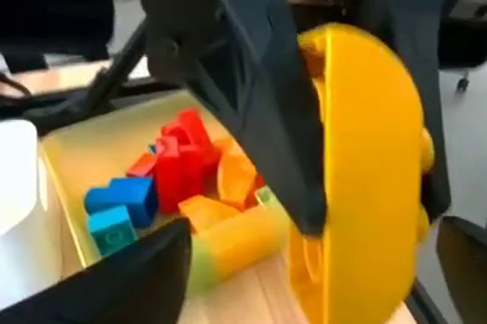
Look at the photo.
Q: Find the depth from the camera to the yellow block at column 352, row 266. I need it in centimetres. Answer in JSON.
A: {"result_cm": 8.1}
